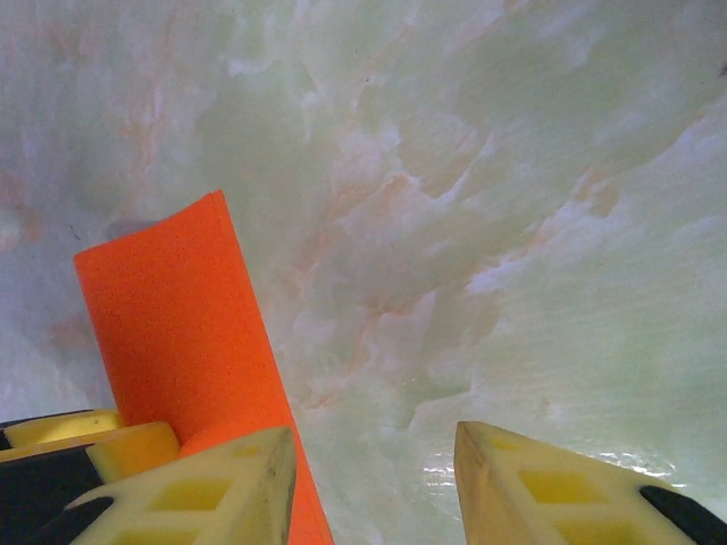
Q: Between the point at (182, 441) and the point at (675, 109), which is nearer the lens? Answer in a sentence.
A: The point at (675, 109) is in front.
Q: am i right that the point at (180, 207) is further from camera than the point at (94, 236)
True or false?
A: False.
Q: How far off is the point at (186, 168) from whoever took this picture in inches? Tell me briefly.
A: Looks like 6.8 inches.
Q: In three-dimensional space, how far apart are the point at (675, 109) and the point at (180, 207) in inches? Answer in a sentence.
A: It comes to 6.6 inches.
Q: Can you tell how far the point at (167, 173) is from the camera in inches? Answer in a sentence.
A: The camera is 7.1 inches from the point at (167, 173).
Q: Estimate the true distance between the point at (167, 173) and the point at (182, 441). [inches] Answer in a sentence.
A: I get 4.5 inches.
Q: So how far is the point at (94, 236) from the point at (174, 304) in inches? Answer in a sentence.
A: That's roughly 3.0 inches.
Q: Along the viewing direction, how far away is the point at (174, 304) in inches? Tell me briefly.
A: About 7.5 inches from the camera.
